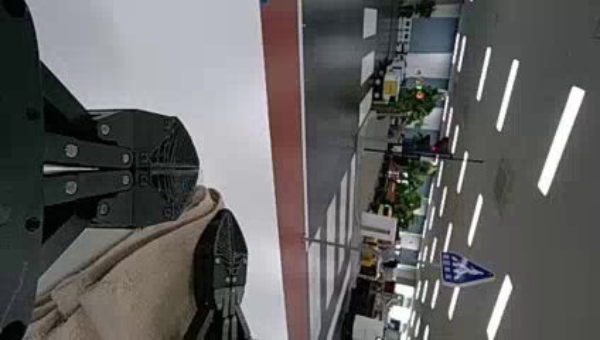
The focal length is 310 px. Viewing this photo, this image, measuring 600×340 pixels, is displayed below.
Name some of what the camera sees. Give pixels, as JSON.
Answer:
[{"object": "towel", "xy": [149, 282]}]

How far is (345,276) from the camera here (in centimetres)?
772.5

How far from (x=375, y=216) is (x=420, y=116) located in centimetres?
319.7

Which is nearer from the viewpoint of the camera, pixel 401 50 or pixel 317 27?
pixel 317 27

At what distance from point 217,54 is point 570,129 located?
4169mm

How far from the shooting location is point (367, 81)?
745.7cm

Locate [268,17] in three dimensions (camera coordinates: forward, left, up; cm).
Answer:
(223.1, 23.4, 110.4)

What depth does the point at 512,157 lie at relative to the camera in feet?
16.03

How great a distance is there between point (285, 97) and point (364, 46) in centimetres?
447.7

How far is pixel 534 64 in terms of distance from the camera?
4.50 metres

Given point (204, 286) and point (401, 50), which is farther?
point (401, 50)

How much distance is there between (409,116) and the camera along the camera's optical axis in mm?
8632

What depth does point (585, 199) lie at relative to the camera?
2.89 m

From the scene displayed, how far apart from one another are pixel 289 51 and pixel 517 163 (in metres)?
4.09

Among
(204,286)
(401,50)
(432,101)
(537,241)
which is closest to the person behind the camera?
(204,286)

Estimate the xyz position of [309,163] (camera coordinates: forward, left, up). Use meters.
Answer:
(3.650, -0.107, 0.061)

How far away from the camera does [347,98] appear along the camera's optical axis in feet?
17.68

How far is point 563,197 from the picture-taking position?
3244 mm
